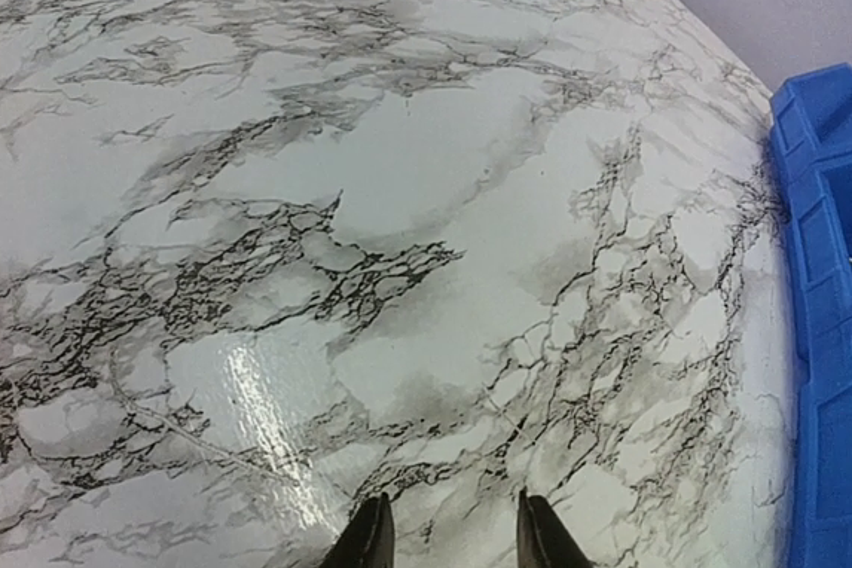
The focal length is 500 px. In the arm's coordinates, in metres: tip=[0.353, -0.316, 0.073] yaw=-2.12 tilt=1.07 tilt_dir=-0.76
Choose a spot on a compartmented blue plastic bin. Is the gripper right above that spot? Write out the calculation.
Compartmented blue plastic bin: pixel (843, 150)
Going straight down, the gripper lands at: (384, 533)
Error right in the picture ≈ 0.307 m
Error up in the picture ≈ 0.220 m
Picture right, in the arm's axes = (cos(yaw), sin(yaw)) = (cos(-2.12), sin(-2.12)) = (-0.522, -0.853)
Picture up, in the arm's axes = (-sin(yaw), cos(yaw)) = (0.853, -0.522)
Move = error right * picture right + error up * picture up = 0.307 * (-0.522, -0.853) + 0.220 * (0.853, -0.522) = (0.027, -0.377) m
Target = tip + move = (0.353, -0.316) + (0.027, -0.377) = (0.380, -0.693) m
Length of the move = sqrt(0.027^2 + (-0.377)^2) = 0.378 m
Lined up (within 0.02 m)? 0.378 >= 0.02, so no
